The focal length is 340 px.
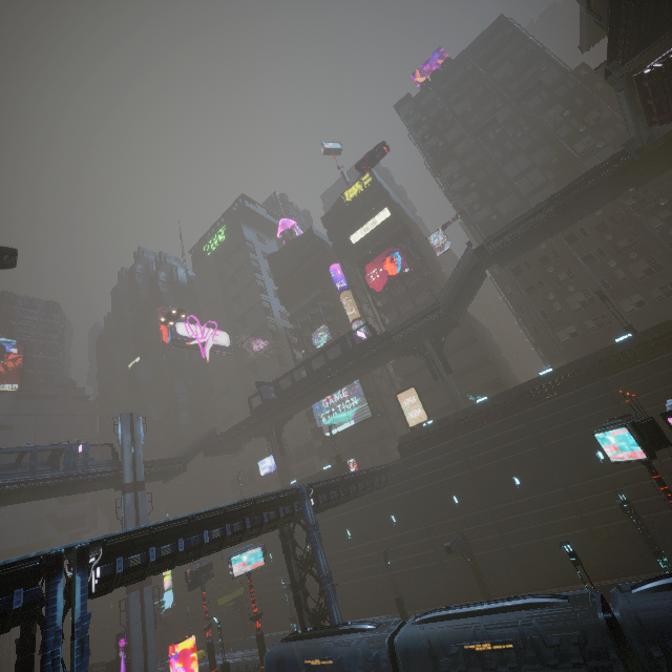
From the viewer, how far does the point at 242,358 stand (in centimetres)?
7388

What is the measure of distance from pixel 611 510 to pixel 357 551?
22245mm

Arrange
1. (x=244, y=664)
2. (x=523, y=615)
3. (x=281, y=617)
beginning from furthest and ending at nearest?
(x=281, y=617) > (x=244, y=664) > (x=523, y=615)

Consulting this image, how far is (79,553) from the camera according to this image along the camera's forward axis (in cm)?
1316

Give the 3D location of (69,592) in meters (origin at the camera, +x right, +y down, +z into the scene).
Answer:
(-10.42, 10.05, 13.16)

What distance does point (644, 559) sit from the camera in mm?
22344

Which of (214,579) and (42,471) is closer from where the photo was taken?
(42,471)

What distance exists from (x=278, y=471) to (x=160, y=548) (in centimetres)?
3180

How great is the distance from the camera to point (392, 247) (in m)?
48.8

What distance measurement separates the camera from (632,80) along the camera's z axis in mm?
23688

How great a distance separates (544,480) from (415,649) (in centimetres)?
1751

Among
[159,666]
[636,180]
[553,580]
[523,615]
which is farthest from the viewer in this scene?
[159,666]

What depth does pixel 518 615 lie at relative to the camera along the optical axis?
13352mm

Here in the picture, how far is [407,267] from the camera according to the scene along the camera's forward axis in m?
46.7

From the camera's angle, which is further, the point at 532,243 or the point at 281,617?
the point at 281,617

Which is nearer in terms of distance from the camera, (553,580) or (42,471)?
(553,580)

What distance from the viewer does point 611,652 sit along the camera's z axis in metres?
16.2

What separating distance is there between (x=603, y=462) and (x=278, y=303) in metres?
64.8

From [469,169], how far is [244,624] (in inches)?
2553

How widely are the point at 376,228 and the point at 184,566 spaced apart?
58448mm

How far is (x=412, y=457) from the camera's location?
32469 millimetres

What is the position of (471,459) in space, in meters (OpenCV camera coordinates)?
(11.88, 10.77, 29.34)

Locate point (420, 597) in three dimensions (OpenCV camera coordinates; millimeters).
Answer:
(7539, 23366, 29969)
